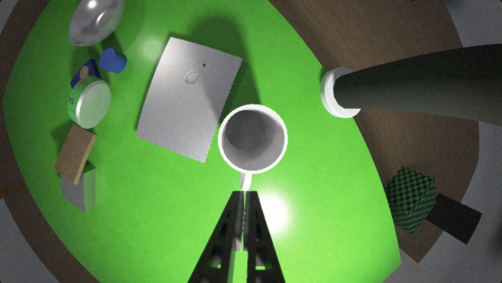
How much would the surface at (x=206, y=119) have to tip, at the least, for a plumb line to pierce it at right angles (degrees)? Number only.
0
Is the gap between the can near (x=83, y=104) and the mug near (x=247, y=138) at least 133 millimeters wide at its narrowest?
Yes
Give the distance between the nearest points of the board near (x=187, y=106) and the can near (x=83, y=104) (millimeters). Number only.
76
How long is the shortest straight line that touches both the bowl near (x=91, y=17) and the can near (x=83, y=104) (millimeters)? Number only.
63
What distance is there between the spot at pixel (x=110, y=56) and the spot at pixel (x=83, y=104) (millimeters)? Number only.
90
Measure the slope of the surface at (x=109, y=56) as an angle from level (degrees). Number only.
0
